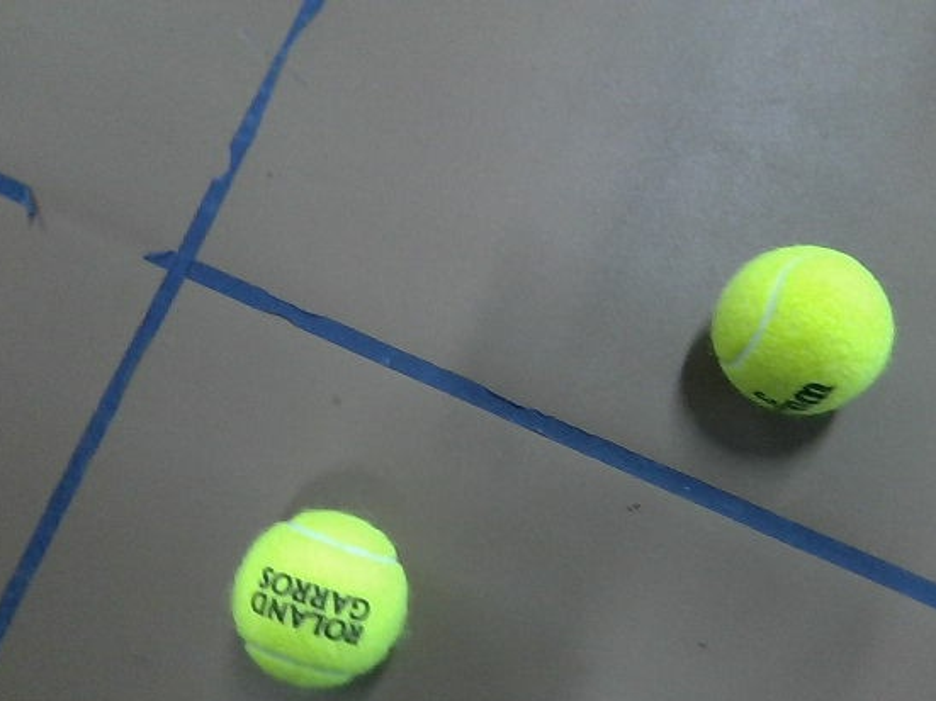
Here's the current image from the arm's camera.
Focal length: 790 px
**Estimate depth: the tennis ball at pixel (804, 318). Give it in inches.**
~11.5in

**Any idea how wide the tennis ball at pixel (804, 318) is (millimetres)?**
~65mm

